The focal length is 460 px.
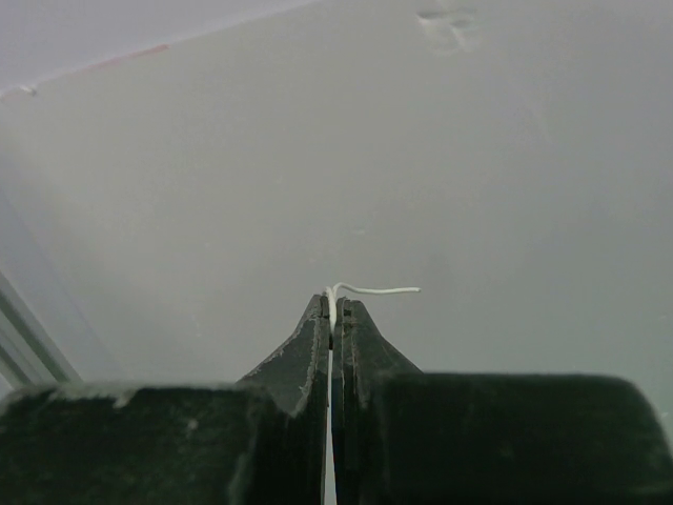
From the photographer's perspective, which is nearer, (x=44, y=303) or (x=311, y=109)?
(x=311, y=109)

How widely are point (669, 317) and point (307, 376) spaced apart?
0.327 m

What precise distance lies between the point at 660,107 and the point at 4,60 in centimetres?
37.9

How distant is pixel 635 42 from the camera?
23.4cm

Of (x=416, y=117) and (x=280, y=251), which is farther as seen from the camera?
(x=280, y=251)

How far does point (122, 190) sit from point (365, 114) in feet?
0.556

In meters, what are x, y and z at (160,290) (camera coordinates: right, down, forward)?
(-0.132, 0.029, 0.343)

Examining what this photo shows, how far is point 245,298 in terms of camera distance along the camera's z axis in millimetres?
338

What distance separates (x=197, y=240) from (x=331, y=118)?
0.419ft

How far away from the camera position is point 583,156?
0.868 feet

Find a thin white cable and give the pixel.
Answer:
(331,305)

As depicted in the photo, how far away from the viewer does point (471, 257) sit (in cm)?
30.3

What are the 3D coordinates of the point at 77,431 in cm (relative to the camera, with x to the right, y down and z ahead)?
(-1.8, 1.3, 3.2)

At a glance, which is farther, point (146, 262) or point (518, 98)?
point (146, 262)

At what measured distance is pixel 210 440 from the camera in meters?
0.031

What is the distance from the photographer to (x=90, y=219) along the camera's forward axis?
0.319m

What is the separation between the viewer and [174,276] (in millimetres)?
335

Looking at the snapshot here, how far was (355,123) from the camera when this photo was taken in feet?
0.887
